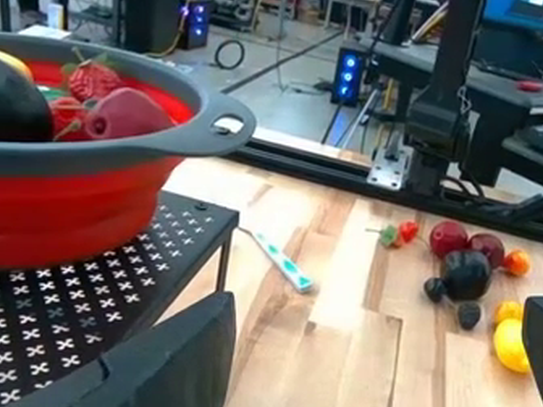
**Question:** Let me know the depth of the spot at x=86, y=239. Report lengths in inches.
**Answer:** ~10.0 in.

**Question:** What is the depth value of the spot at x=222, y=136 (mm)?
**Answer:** ~239 mm.

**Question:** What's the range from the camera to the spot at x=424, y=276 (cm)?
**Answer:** ~47.0 cm.

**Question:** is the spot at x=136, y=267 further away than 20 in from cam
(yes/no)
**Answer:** No.

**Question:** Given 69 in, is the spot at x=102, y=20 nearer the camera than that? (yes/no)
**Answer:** No.

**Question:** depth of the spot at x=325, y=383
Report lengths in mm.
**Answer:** ~347 mm.

